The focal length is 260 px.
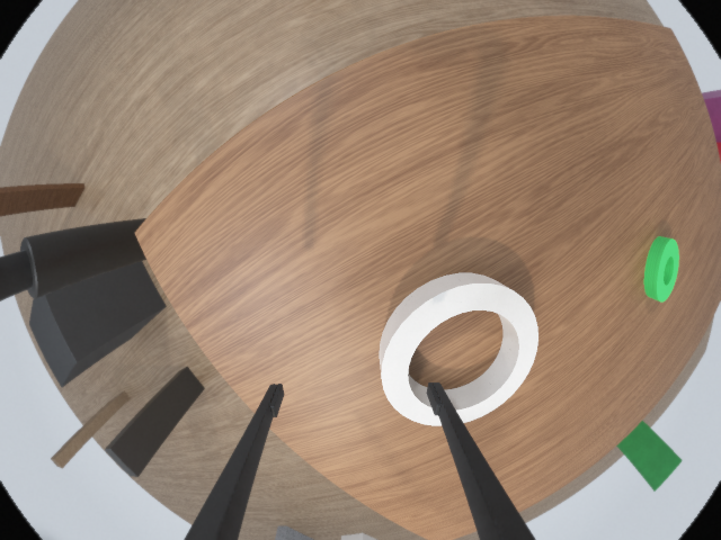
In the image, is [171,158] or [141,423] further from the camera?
[171,158]

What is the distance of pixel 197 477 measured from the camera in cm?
148.4

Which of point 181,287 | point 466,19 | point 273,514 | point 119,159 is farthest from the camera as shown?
point 273,514

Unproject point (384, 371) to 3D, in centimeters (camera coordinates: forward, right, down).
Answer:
(14.4, 1.4, 6.0)

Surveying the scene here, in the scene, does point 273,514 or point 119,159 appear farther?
point 273,514

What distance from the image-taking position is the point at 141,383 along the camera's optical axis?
4.033 feet

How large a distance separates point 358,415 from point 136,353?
1797 millimetres

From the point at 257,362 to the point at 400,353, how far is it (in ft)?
0.344

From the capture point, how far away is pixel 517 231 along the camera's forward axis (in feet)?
0.487

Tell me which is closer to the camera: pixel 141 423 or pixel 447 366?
pixel 447 366

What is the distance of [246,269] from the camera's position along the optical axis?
0.156 meters

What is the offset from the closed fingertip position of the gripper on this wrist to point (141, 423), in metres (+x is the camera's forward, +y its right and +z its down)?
(0.596, -0.959, 0.620)

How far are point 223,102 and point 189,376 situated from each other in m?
1.400

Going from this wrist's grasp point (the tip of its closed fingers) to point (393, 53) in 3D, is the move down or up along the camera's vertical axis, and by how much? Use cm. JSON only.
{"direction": "up", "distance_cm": 19.1}

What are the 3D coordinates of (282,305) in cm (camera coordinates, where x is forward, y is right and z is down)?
(16.1, -5.0, 2.3)

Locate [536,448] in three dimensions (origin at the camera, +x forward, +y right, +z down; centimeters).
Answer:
(20.2, 20.6, 20.8)

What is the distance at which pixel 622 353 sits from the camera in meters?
0.175

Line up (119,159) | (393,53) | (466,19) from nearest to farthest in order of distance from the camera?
(393,53) < (466,19) < (119,159)

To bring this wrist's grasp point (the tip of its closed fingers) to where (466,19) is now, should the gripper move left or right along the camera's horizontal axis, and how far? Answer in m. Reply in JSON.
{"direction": "right", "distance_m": 0.513}

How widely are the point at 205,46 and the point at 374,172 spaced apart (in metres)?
1.463

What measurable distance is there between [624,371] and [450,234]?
311mm

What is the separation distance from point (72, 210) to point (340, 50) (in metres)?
1.985

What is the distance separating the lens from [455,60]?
4.84 inches

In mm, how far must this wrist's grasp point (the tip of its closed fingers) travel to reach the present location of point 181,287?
145

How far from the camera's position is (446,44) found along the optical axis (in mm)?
120

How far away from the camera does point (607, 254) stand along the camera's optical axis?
15.1cm

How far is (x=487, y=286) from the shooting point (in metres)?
0.132
